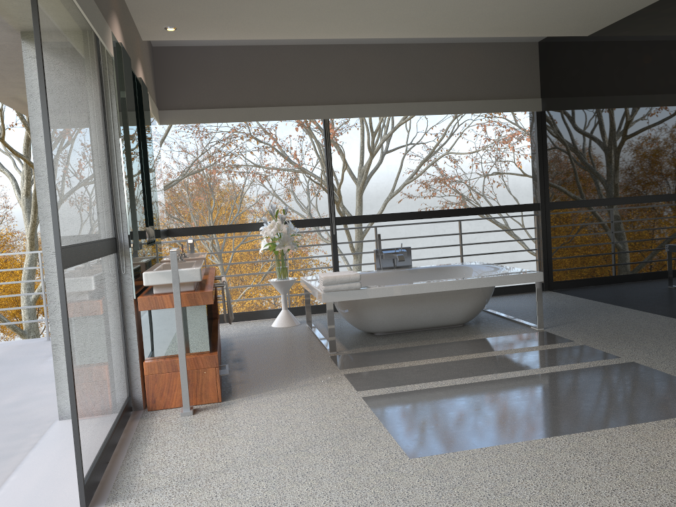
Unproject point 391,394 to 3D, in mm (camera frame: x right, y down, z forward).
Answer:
(328, 906, 3614)

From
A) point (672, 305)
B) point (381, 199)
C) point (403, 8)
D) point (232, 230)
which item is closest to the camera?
point (403, 8)

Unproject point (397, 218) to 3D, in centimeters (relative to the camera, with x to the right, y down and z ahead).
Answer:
(68, -33, 678)

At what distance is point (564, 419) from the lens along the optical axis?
9.91 ft

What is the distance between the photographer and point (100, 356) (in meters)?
3.74

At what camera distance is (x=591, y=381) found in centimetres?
361

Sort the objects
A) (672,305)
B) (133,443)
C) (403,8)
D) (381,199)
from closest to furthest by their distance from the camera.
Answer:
(133,443), (403,8), (672,305), (381,199)

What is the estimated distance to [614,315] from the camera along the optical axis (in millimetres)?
5502

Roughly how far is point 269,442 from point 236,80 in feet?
14.5

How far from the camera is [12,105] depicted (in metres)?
5.38

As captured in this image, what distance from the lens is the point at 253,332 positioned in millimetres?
5848

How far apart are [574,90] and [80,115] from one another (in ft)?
16.3

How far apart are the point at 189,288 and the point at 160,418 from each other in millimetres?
792

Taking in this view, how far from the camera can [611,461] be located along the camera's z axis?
2.51 m

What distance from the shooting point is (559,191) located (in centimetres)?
680

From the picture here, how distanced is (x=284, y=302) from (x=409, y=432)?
10.7ft

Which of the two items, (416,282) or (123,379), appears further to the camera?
(416,282)

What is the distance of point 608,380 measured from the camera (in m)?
3.60

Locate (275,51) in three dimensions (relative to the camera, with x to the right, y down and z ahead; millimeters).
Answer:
(-681, -2139, 6394)

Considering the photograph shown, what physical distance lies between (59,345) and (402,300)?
2719mm

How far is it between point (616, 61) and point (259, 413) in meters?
4.77

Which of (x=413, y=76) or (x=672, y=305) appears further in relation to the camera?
(x=413, y=76)
